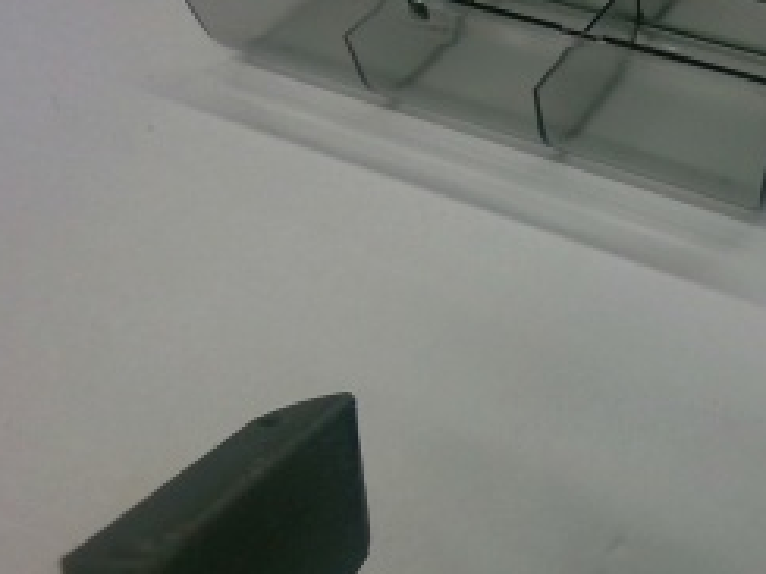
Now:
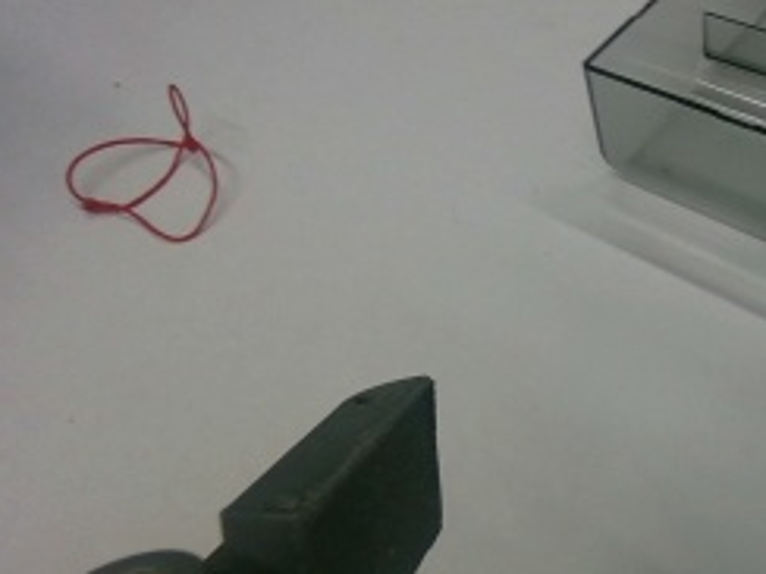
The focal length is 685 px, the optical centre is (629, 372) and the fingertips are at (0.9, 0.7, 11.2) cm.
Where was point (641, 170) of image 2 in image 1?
[263, 50]
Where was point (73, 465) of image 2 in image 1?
out of view
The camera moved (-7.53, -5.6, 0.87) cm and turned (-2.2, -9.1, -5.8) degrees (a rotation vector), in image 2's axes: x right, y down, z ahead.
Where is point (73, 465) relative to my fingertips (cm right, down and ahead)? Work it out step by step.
In image 1: out of view, so can't triangulate
Depth by eye ≈ 18.4 cm
Right of the camera ≈ -15.1 cm
Down from the camera ≈ 2.5 cm
From the fingertips = (right, down, depth) - fingertips = (-15.1, 2.5, 18.4) - (0.9, 0.7, 11.2) = (-16.0, 1.8, 7.2) cm
Between the fingers? no
